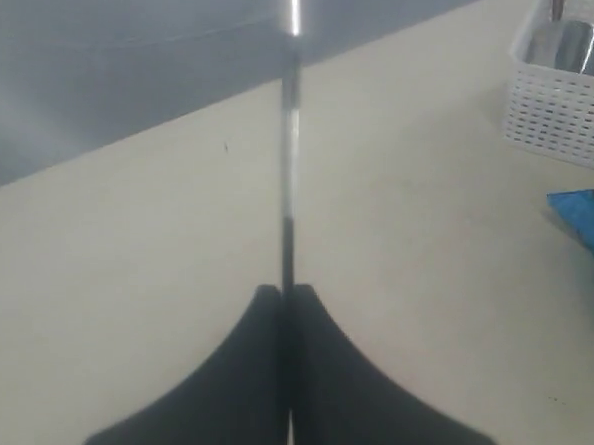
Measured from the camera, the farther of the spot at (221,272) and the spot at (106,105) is the spot at (106,105).
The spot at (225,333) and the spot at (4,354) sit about 0.173 metres from each other.
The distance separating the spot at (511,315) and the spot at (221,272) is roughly 0.226 metres.
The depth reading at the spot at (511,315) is 0.368 metres.
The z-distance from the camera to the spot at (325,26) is 0.710 metres.
